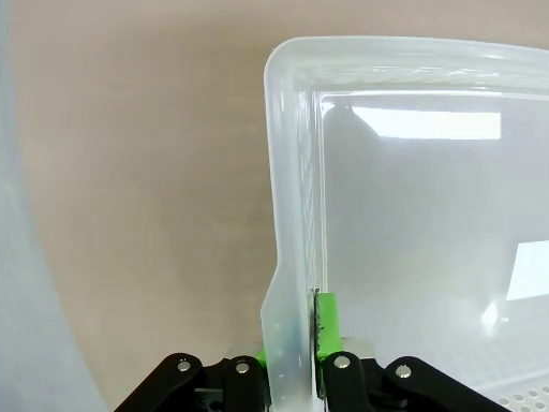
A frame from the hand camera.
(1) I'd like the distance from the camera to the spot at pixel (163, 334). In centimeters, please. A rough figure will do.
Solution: I'd estimate 21 centimeters.
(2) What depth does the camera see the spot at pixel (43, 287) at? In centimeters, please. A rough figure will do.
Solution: Estimated at 21 centimeters.
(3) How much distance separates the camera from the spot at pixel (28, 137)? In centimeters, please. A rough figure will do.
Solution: About 18 centimeters.
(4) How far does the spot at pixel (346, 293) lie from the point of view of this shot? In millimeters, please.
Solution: Close to 191 millimeters.
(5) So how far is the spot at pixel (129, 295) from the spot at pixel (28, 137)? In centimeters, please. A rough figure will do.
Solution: Approximately 10 centimeters.
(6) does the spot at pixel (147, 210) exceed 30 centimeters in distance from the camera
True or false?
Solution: False
